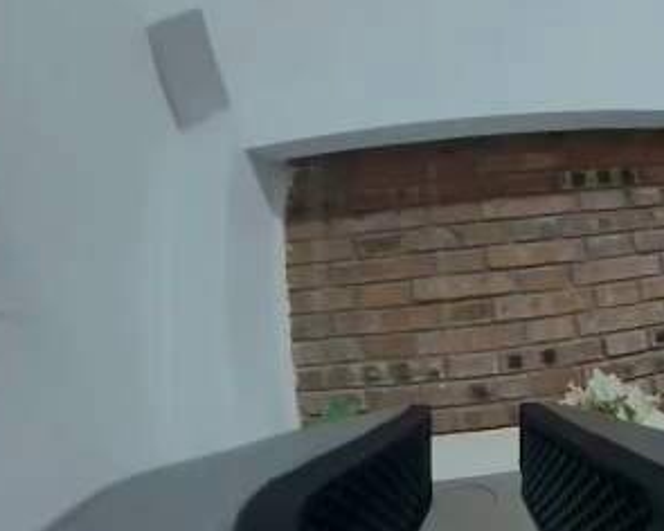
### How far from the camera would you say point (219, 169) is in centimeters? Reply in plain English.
Its depth is about 71.9 cm.

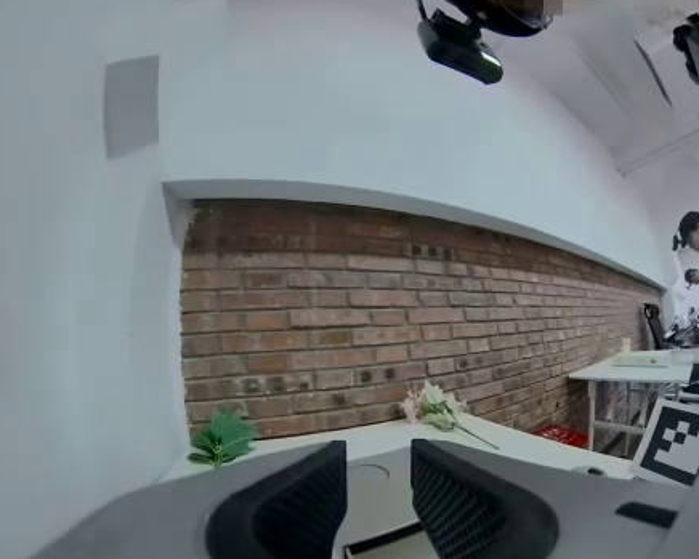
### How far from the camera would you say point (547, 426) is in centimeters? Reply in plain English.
Its depth is about 77.2 cm.

